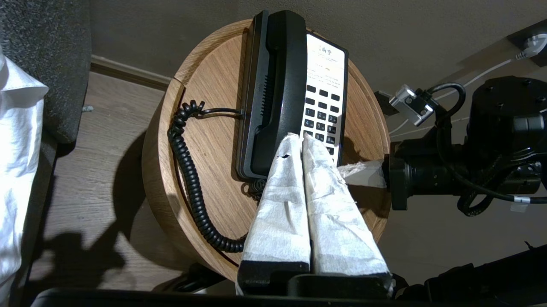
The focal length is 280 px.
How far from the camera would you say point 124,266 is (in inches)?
31.28

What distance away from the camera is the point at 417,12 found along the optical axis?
51.0cm

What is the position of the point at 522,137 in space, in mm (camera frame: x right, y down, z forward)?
(207, -17, 229)

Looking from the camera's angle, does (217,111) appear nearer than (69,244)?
Yes

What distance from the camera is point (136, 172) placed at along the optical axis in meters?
0.84

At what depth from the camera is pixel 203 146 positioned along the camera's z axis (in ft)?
1.11

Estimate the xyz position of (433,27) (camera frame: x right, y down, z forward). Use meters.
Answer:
(0.315, -0.257, 0.546)

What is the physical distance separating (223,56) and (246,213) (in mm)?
210

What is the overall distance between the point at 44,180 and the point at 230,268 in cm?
50.0

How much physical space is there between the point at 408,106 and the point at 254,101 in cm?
17.0

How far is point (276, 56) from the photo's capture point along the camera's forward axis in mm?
331

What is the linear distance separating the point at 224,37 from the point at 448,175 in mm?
321

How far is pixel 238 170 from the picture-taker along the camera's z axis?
1.099 ft

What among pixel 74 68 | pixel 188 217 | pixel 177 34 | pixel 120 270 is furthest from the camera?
pixel 120 270

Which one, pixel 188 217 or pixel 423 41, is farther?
pixel 423 41

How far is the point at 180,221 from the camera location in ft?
1.01

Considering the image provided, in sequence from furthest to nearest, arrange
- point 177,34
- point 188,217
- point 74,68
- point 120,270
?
point 120,270 > point 177,34 > point 74,68 > point 188,217

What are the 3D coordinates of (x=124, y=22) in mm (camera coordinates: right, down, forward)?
(-321, -290, 591)

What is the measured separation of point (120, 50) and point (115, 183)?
1.224 feet

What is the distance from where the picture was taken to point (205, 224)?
12.36 inches

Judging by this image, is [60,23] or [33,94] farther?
[60,23]

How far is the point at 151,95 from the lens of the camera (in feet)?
2.93

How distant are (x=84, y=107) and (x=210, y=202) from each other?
676mm
